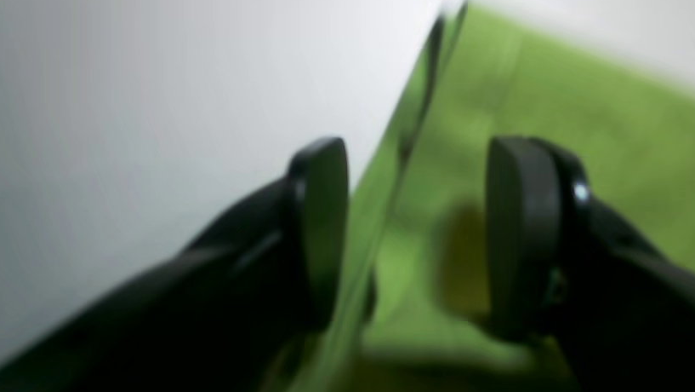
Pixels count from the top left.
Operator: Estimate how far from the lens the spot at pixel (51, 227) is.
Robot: Approx. 14.9 centimetres.
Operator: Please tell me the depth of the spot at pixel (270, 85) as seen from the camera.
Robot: Approx. 15.1 centimetres.
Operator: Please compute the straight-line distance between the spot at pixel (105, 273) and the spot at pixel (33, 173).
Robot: Approx. 3.8 centimetres.
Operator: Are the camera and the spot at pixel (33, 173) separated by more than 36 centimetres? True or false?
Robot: False.
